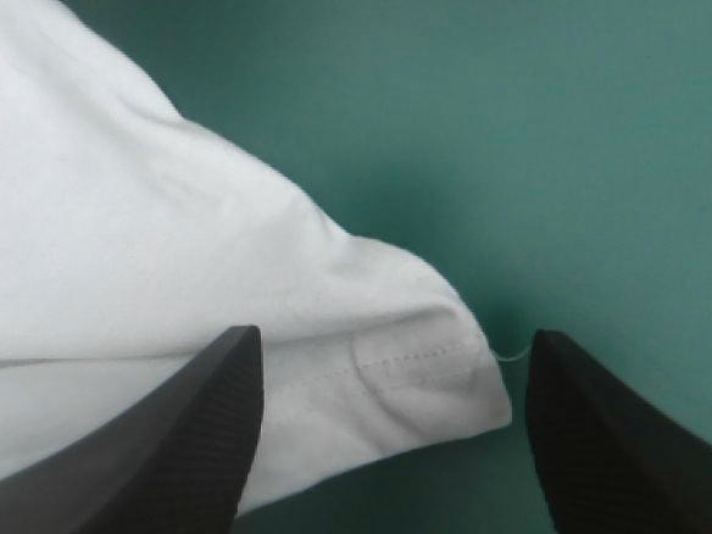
(1) Is the gripper lined up with the hem seen at (421, 362) to within 2 cm? True or false?
Solution: True.
(2) Determine the axial distance between the fingertips and the hem seen at (421, 362).
Solution: Something like 1.4 cm.
